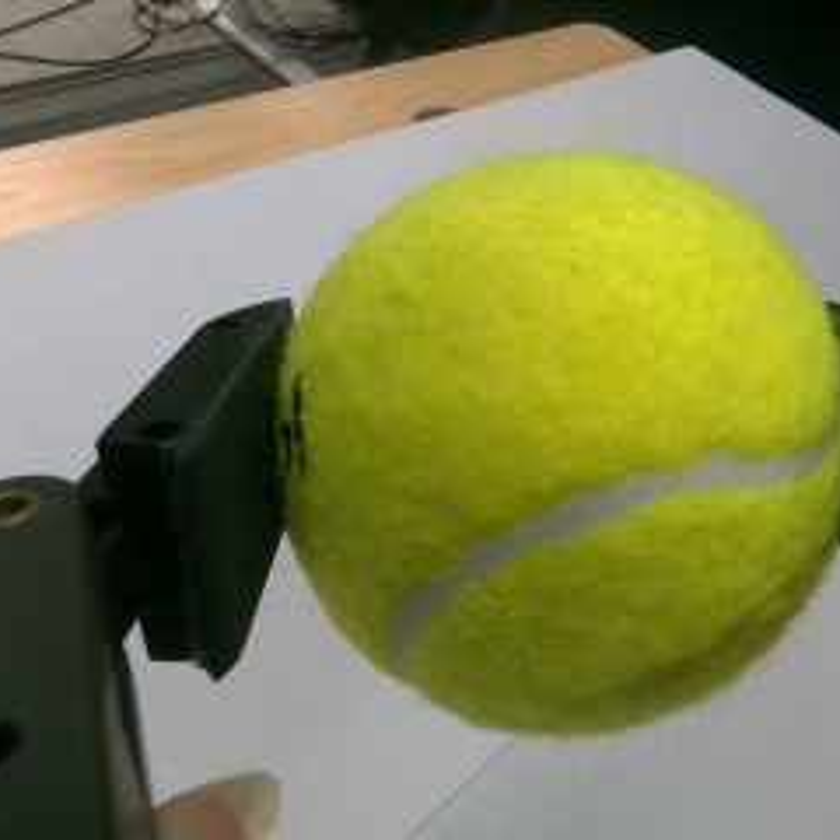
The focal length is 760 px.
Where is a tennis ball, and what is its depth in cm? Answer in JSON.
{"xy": [565, 404], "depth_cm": 5.8}
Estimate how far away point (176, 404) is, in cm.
7.7
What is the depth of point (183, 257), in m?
0.347
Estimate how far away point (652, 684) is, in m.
0.066
